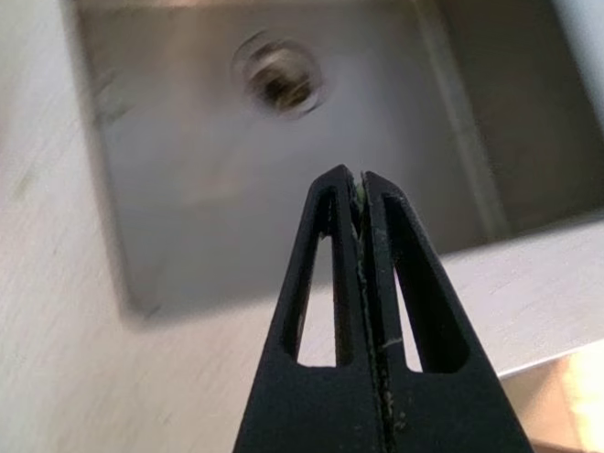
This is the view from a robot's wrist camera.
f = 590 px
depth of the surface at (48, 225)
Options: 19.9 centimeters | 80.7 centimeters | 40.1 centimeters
40.1 centimeters
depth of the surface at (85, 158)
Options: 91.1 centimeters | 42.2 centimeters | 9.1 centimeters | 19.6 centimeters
42.2 centimeters
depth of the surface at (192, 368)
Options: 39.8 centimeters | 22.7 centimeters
39.8 centimeters
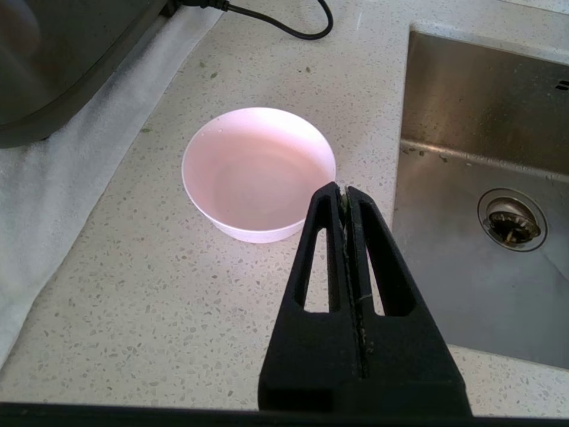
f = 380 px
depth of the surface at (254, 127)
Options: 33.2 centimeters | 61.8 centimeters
33.2 centimeters
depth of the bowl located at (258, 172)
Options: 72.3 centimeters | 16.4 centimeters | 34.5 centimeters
34.5 centimeters
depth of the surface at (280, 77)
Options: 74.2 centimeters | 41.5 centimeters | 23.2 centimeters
41.5 centimeters
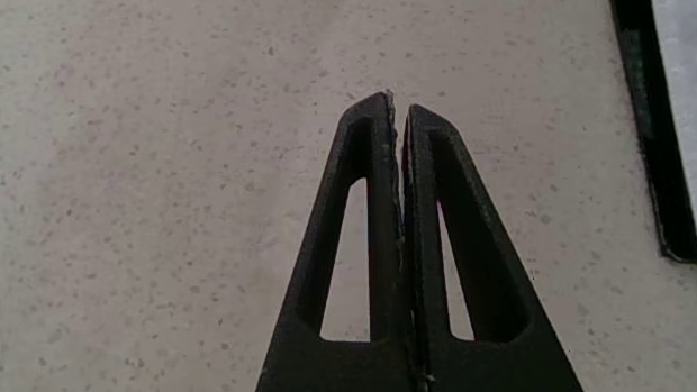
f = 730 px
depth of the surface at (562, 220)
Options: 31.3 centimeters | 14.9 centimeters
31.3 centimeters
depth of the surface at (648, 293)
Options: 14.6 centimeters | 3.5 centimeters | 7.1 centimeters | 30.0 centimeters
30.0 centimeters
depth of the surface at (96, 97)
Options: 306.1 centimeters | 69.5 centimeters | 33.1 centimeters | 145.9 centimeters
33.1 centimeters
